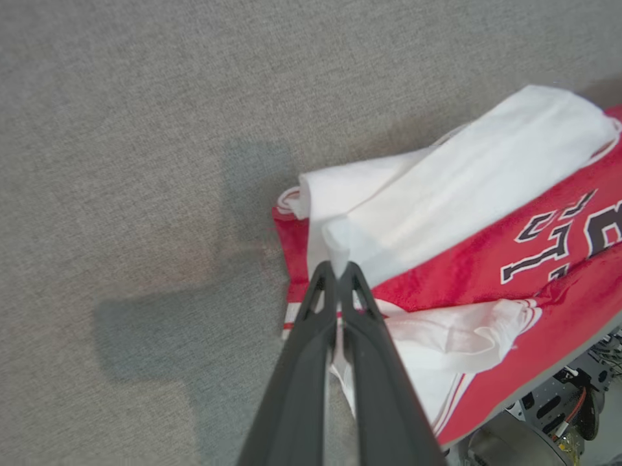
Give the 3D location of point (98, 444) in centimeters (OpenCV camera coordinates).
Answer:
(-11.4, 11.4, 17.2)

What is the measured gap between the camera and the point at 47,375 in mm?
163

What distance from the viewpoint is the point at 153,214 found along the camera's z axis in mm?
168

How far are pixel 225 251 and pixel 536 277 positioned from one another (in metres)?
0.19

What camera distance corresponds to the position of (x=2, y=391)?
0.16m

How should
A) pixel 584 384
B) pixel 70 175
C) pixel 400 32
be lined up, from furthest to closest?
pixel 584 384
pixel 400 32
pixel 70 175

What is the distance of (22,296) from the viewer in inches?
6.21

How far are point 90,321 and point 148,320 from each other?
2.6 centimetres

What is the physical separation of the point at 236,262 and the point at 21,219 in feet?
0.33

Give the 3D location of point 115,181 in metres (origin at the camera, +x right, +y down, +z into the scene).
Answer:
(-0.094, -0.025, 0.164)

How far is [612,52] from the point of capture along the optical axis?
0.24m

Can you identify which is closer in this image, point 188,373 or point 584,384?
point 188,373

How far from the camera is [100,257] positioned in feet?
0.54

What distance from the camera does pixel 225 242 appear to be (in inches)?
6.95

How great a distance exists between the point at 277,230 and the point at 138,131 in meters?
0.08

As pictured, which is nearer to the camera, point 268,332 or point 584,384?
point 268,332

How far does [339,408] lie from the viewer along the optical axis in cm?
20.0

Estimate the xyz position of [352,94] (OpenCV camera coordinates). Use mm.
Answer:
(24, -81, 188)

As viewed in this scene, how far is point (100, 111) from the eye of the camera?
0.16 metres

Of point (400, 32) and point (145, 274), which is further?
point (400, 32)

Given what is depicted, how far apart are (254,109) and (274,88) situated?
16 millimetres

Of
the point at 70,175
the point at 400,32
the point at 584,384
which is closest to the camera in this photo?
the point at 70,175
